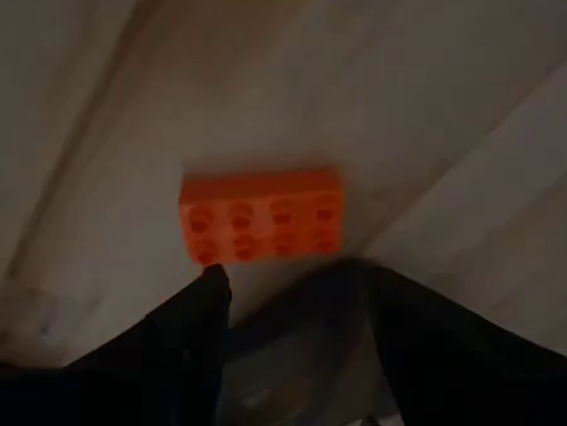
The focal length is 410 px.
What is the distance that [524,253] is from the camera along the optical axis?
21.8cm

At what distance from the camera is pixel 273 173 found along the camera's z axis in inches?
6.86

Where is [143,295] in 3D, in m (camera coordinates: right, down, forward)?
(-0.074, 0.043, 0.211)

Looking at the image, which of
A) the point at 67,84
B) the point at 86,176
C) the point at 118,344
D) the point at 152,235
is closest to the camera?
the point at 118,344

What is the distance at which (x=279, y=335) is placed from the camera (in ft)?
0.643

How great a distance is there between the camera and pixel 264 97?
0.513ft

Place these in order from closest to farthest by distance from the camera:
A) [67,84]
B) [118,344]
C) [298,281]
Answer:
[118,344] < [67,84] < [298,281]

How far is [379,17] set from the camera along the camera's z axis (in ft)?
0.471

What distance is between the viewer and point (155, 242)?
19.2cm

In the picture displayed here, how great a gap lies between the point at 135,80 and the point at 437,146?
0.408 ft

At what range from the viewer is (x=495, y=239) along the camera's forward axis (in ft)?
0.690

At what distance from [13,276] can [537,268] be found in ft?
0.898

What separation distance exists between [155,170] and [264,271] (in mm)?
76

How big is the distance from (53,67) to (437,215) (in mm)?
173

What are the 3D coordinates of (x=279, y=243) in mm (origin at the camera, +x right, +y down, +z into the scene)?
(-2, 13, 171)

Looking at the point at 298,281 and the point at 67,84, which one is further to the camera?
the point at 298,281

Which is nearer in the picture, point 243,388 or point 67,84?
point 67,84

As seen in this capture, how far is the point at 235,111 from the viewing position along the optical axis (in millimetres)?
159

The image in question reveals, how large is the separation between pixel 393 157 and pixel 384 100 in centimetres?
2.6

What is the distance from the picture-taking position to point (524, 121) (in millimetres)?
173

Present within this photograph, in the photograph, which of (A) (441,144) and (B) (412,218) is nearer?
(A) (441,144)

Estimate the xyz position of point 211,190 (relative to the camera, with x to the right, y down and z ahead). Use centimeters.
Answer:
(-3.0, -0.9, 16.6)

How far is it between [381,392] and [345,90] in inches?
5.19
